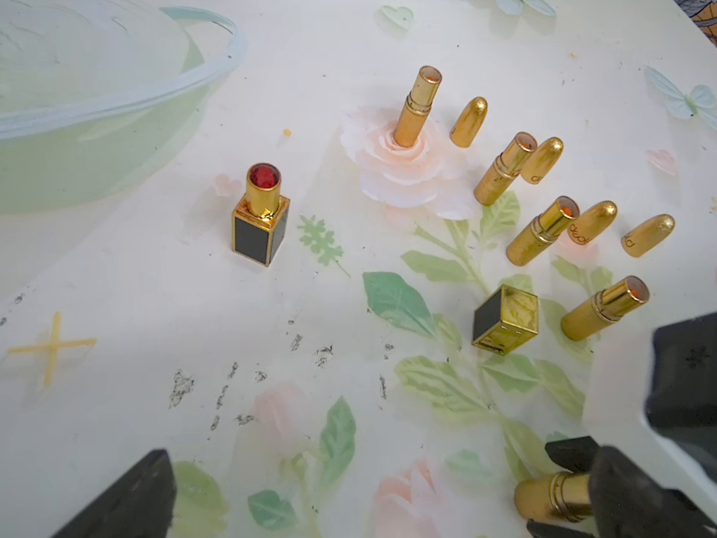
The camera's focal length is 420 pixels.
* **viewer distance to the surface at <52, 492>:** 192 millimeters.
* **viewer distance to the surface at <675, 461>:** 111 millimeters.
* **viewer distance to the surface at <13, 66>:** 278 millimeters.
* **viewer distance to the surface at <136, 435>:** 206 millimeters.
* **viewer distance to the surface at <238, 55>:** 330 millimeters.
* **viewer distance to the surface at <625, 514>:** 86 millimeters.
